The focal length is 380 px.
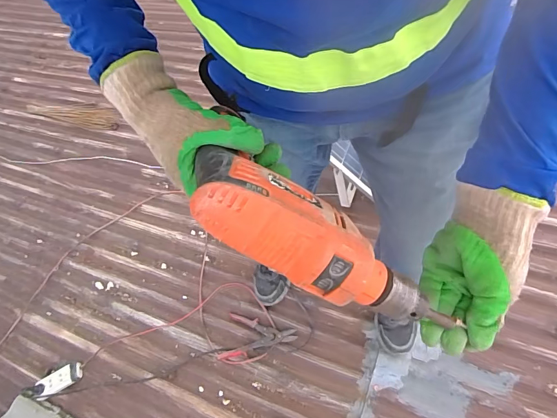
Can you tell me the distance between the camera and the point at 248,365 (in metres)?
1.131

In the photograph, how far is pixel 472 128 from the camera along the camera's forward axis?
19.06 inches

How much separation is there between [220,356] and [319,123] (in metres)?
0.881

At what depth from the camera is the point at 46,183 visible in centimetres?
174.4

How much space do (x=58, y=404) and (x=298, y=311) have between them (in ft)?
2.711

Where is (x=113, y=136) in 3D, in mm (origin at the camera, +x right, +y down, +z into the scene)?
(-779, -342, 1778)

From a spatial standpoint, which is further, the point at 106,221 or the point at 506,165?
the point at 106,221

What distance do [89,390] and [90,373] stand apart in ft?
0.165

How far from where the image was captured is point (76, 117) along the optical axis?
1939 millimetres

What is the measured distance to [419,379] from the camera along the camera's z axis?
100.9cm

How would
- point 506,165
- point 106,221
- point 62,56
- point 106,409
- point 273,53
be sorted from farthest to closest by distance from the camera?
point 62,56 > point 106,221 > point 106,409 > point 506,165 > point 273,53

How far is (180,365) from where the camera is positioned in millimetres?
1166

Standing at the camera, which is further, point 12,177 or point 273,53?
point 12,177

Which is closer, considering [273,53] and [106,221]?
[273,53]

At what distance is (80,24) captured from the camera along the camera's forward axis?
34.7 centimetres

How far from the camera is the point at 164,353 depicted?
1.196m

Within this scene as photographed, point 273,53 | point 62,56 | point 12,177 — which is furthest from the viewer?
point 62,56

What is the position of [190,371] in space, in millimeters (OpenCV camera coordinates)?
(-272, 498, 1152)

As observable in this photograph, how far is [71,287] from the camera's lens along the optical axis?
141.7 centimetres

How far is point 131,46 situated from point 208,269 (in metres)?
1.043

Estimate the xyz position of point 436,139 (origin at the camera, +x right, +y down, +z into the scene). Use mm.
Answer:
(204, -90, 489)

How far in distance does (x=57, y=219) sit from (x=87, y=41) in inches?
59.61

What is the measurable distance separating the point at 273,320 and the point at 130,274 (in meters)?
0.592
